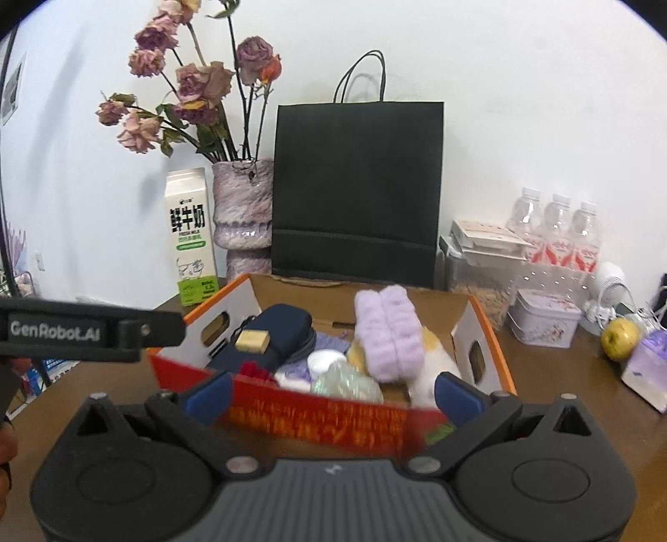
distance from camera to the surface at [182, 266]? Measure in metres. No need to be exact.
0.48

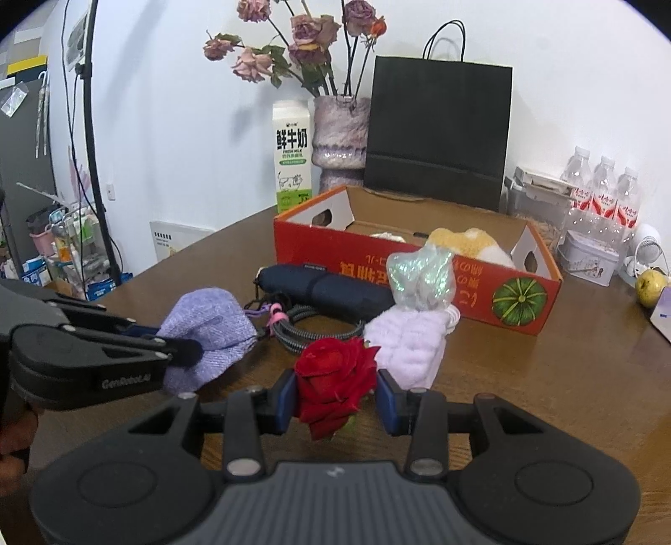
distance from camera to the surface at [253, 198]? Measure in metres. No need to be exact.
0.83

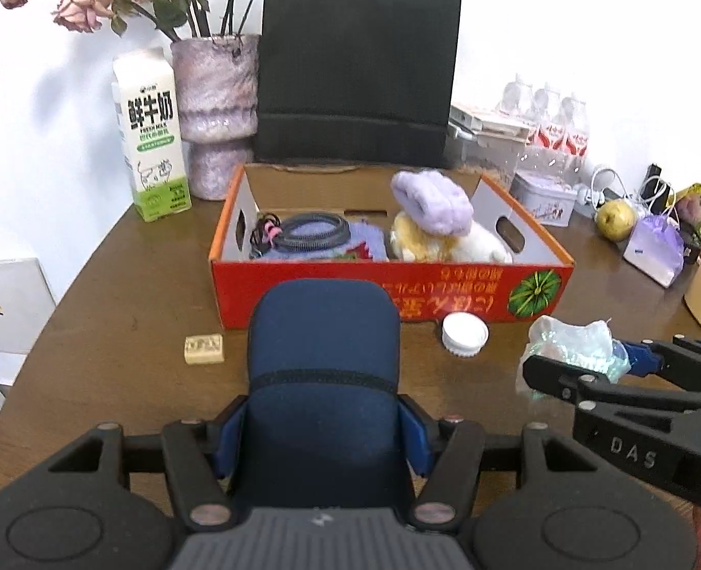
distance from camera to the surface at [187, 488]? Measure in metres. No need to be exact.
0.06

